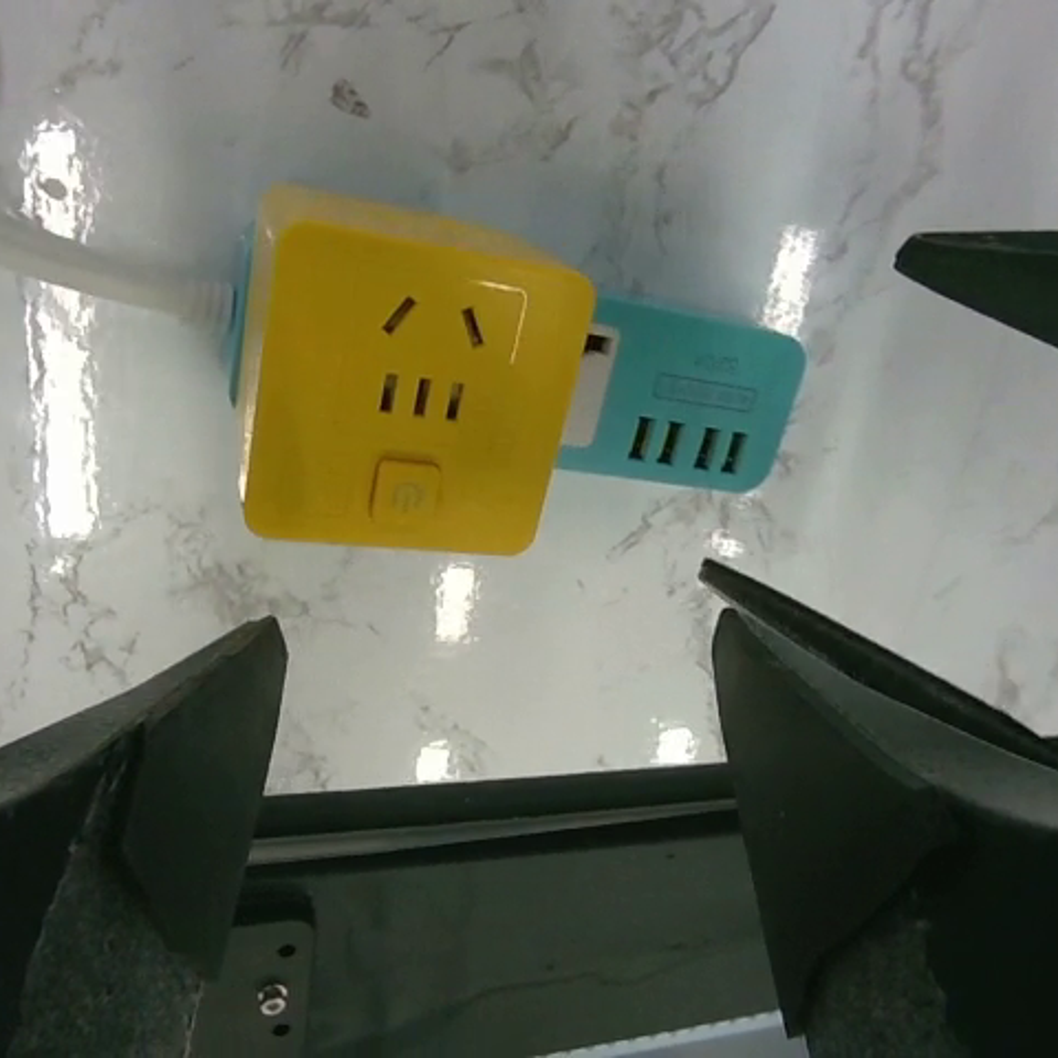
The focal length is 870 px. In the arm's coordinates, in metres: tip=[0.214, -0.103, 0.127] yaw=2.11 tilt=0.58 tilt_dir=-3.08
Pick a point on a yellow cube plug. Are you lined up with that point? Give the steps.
Yellow cube plug: at (415, 340)
Where the gripper would land: (380, 456)
Offset right in the image: about -0.006 m, after correcting for the viewing angle (in raw pixels, the point is right of the landing spot)
Offset up in the image: about 0.048 m
Image right, in the arm's axes = (cos(yaw), sin(yaw)) = (cos(2.11), sin(2.11)) = (-0.513, 0.858)
Image up, in the arm's axes = (-sin(yaw), cos(yaw)) = (-0.858, -0.513)
Move = offset right * image right + offset up * image up = -0.006 * (-0.513, 0.858) + 0.048 * (-0.858, -0.513) = (-0.038, -0.030) m
Goal = tip + move = (0.214, -0.103) + (-0.038, -0.030) = (0.176, -0.133) m
Distance to move = sqrt((-0.038)^2 + (-0.030)^2) = 0.048 m
Lined up (within 0.02 m)? 0.048 >= 0.02, so no
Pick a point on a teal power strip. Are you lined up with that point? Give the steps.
Teal power strip: at (684, 397)
Where the gripper would land: (380, 456)
Offset right in the image: about 0.082 m
Offset up in the image: about 0.020 m
Image right, in the arm's axes = (cos(yaw), sin(yaw)) = (cos(2.11), sin(2.11)) = (-0.513, 0.858)
Image up, in the arm's axes = (-sin(yaw), cos(yaw)) = (-0.858, -0.513)
Move = offset right * image right + offset up * image up = 0.082 * (-0.513, 0.858) + 0.020 * (-0.858, -0.513) = (-0.059, 0.060) m
Goal = tip + move = (0.214, -0.103) + (-0.059, 0.060) = (0.155, -0.043) m
Distance to move = sqrt((-0.059)^2 + 0.060^2) = 0.084 m
Lined up (within 0.02 m)? 0.084 >= 0.02, so no
